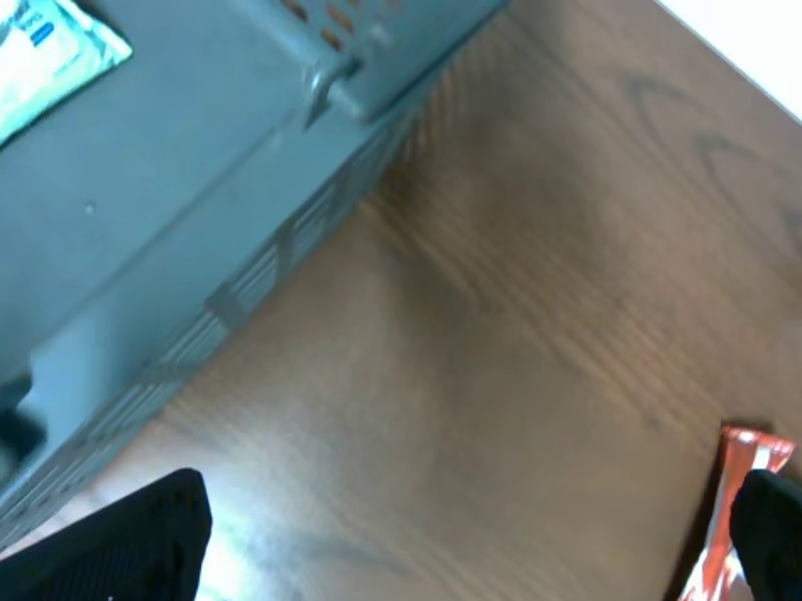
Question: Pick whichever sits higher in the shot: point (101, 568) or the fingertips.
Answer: The fingertips

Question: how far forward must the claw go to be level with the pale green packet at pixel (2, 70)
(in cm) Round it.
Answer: 25

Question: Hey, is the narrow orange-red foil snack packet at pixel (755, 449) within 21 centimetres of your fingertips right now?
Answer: No

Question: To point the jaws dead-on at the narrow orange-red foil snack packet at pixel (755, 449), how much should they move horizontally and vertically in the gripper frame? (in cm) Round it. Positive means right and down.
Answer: (23, 22)

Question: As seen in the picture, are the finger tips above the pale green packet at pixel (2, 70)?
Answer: No

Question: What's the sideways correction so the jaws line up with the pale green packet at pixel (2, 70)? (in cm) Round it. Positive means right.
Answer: -26

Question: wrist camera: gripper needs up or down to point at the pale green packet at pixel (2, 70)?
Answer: up

